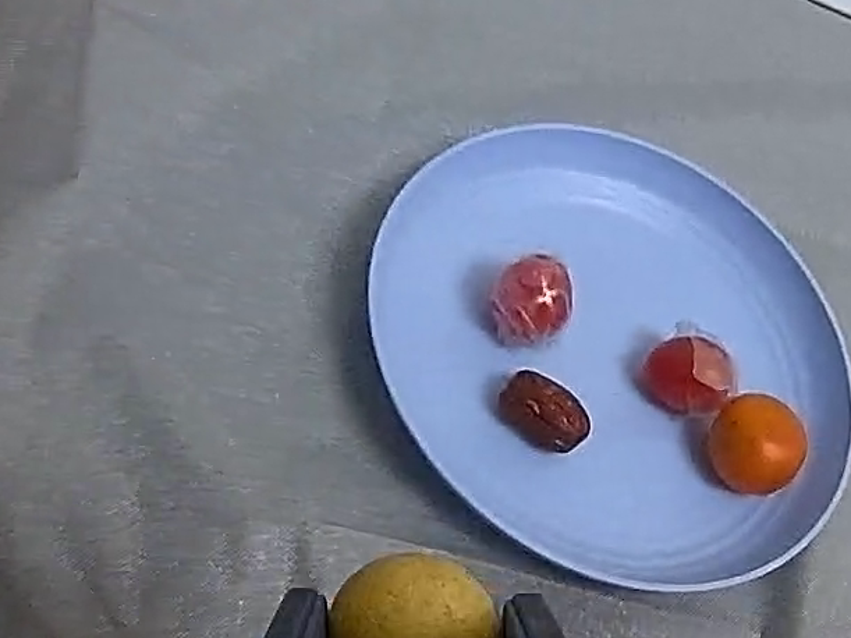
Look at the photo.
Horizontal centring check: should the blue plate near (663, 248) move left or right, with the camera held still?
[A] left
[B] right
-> A
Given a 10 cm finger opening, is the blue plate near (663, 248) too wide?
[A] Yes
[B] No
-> A
